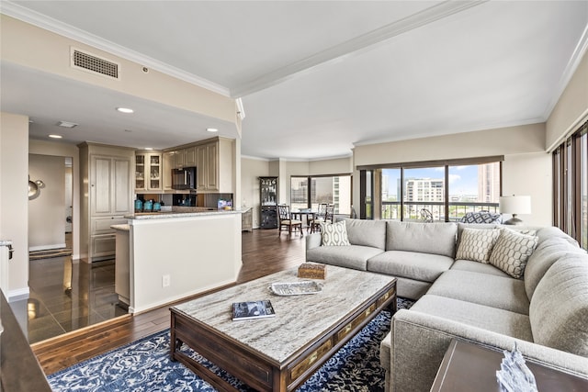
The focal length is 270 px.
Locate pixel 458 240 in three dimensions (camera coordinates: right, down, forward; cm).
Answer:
(211, 56, 350)

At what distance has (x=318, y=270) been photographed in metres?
2.51

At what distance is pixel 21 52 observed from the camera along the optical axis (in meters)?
1.96

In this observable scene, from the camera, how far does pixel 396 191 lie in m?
6.77

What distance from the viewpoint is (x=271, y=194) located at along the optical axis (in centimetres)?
1015

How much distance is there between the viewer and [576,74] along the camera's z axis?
2.79m

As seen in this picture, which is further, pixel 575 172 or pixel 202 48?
pixel 575 172

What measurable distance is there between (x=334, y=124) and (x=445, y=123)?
207 centimetres

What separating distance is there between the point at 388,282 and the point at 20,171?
442 centimetres

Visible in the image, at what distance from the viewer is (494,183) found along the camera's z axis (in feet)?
18.0

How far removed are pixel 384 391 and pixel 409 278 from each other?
5.36 feet

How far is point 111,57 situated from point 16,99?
1.26 meters

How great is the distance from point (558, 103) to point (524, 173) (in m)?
1.63

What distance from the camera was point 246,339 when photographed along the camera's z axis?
147 centimetres

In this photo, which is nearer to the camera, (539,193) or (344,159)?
(539,193)

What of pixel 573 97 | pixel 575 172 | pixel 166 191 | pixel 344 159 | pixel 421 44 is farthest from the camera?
pixel 344 159

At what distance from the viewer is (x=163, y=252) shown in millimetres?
3111

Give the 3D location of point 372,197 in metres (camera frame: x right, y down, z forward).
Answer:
(2.07, 0.05, 7.23)

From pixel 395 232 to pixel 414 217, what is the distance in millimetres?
3140

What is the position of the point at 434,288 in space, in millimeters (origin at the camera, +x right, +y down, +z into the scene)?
(1209, 801, 2369)

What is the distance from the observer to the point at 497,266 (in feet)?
9.21

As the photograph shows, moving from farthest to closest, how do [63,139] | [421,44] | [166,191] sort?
[166,191]
[63,139]
[421,44]

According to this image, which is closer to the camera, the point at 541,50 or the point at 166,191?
the point at 541,50
